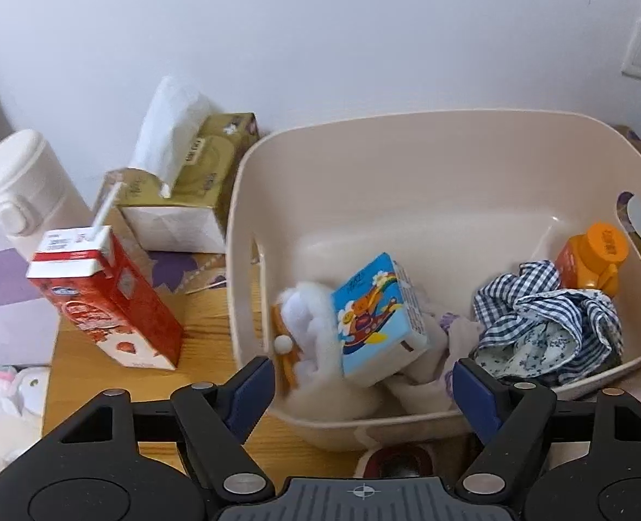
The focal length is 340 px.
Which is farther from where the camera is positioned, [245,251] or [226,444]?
[245,251]

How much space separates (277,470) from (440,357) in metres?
0.131

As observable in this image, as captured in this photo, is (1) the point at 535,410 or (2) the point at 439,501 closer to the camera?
(2) the point at 439,501

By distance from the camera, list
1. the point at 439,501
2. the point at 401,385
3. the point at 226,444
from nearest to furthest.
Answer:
the point at 439,501
the point at 226,444
the point at 401,385

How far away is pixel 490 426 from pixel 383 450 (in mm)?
103

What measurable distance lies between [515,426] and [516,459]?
13 millimetres

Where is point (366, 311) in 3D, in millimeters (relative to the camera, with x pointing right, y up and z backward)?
(26, -29, -188)

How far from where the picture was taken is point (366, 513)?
0.047 m

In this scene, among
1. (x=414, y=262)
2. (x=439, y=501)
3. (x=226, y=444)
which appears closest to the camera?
(x=439, y=501)

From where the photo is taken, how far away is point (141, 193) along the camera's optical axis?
26.2cm

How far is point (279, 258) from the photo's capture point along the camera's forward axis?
258 mm

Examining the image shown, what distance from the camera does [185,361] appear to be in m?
0.240

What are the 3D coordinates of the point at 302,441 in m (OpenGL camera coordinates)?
(-0.015, -0.117, -0.197)

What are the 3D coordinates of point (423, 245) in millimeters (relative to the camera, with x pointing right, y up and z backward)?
(81, 13, -260)

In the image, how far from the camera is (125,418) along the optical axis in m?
0.073

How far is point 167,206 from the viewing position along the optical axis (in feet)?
0.835

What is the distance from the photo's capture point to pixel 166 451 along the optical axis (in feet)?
0.668

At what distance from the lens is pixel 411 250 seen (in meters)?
0.259

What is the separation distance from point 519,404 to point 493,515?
0.041 meters

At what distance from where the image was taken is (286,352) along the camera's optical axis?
0.645 feet

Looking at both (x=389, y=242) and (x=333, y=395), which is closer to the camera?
(x=333, y=395)

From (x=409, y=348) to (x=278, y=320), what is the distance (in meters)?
0.084
